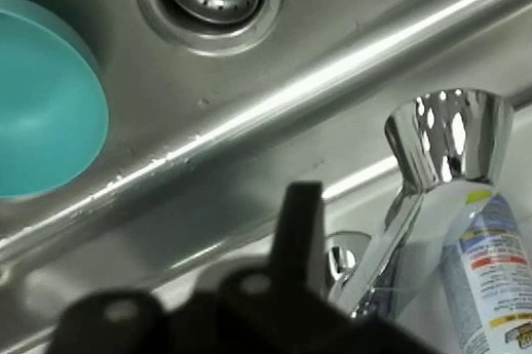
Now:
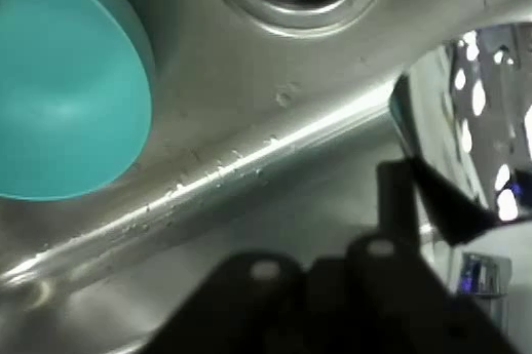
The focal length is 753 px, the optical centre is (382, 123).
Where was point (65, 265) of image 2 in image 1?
[22, 249]
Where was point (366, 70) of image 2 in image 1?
[269, 79]
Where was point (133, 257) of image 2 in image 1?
[82, 237]
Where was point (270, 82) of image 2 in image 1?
[194, 91]
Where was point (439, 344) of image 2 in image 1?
on the gripper
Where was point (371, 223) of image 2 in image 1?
[282, 194]
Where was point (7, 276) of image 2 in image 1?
out of view
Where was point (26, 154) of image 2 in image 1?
out of view
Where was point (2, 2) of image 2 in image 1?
out of view
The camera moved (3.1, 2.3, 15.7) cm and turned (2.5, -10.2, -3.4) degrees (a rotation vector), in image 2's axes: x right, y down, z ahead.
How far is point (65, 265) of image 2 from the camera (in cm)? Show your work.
Match in image 1: (22, 249)
Lens distortion: small
Corrected for the turn = (22, 249) rotated by (-2.5, 10.2, 3.4) degrees = (166, 257)
Shift in x = 166 − 65 = 101 px
Pixels from centre = 166 − 382 = -216 px
Depth = (focal length × move right − pixels from centre × move ahead) ÷ shift = (753 × 3.1 − (-216) × 15.7) ÷ 101 = (2334.3 − (-3391.2)) ÷ 101 = 5725.5 ÷ 101 = 56.7 cm
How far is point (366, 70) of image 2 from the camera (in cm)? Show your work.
Match in image 1: (269, 79)
Lens distortion: small
Corrected for the turn = (269, 79) rotated by (-2.5, 10.2, 3.4) degrees = (406, 110)
Shift in x = 406 − 366 = 40 px
Pixels from centre = 406 − 382 = 24 px
Depth = (focal length × move right − pixels from centre × move ahead) ÷ shift = (753 × 3.1 − 24 × 15.7) ÷ 40 = (2334.3 − 376.8) ÷ 40 = 1957.5 ÷ 40 = 48.9 cm
